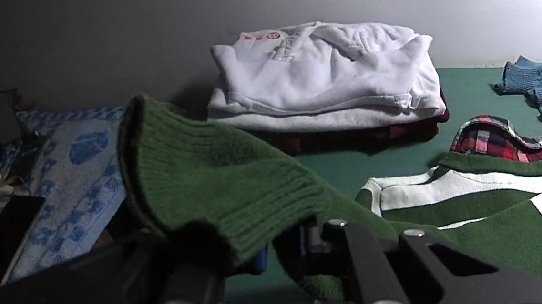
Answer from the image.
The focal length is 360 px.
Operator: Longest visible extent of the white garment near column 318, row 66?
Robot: 22.5 centimetres
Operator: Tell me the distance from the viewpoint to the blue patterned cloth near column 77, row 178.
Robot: 42.4 centimetres
